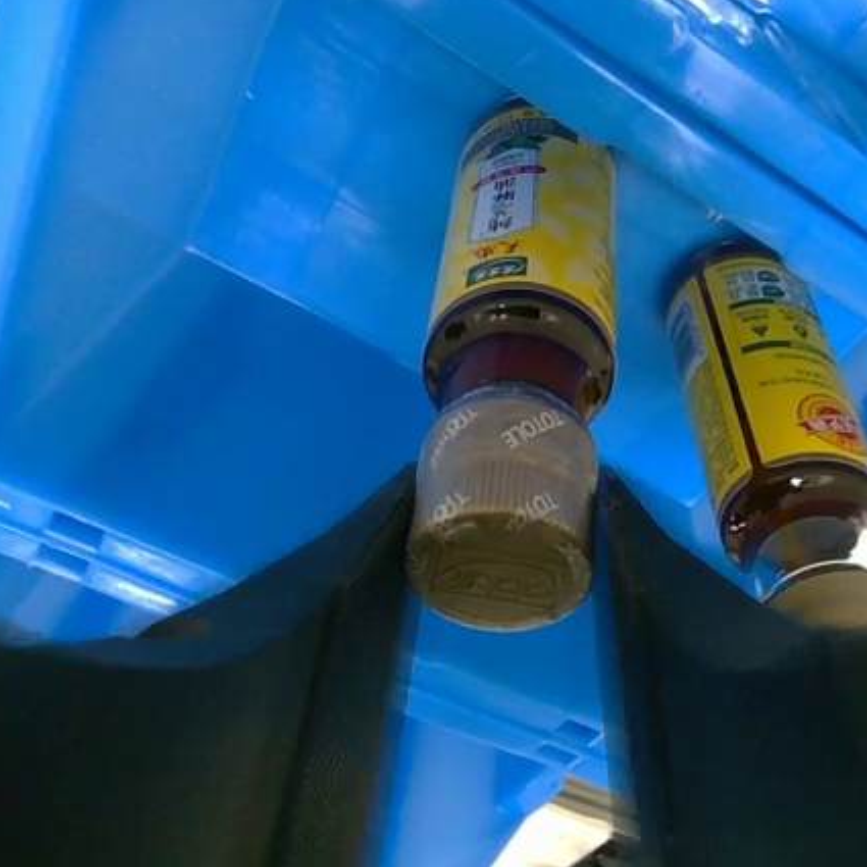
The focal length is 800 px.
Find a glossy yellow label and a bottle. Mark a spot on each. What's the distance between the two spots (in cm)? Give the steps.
Glossy yellow label: pixel (531, 225), depth ≈ 16.0 cm
Bottle: pixel (523, 329), depth ≈ 14.2 cm
Gap across the image ≈ 2.2 cm
Depth gap = 16.0 - 14.2 = 1.8 cm
Total distance = sqrt(gap across the image^2 + depth gap^2) = sqrt(2.2^2 + 1.8^2) = 2.8 cm
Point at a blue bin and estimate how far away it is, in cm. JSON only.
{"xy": [237, 84], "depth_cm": 21.3}
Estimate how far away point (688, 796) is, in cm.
6.2
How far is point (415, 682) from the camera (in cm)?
20.3
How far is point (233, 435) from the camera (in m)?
0.21
